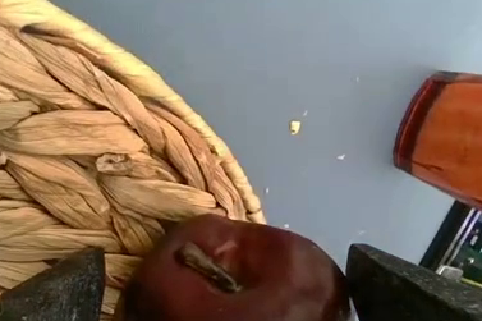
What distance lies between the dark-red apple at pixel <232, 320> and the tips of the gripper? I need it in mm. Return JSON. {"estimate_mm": 21}
